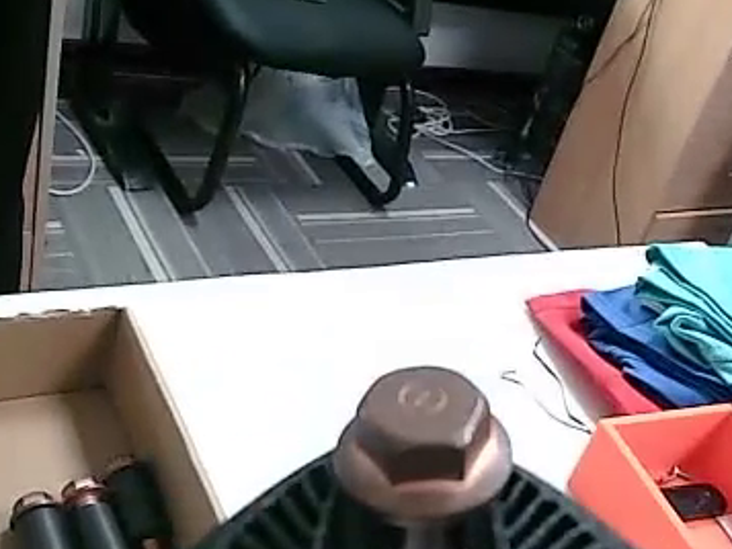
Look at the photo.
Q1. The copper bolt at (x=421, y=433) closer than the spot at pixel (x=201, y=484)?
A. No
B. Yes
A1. B

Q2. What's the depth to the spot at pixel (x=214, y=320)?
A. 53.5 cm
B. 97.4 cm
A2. A

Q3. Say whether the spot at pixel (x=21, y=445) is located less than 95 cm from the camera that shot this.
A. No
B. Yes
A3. B

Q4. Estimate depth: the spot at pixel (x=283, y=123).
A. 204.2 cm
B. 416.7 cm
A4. A

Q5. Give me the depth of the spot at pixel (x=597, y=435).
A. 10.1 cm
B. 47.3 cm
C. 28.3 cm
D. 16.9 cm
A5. B

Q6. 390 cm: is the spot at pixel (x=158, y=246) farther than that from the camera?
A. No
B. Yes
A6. A

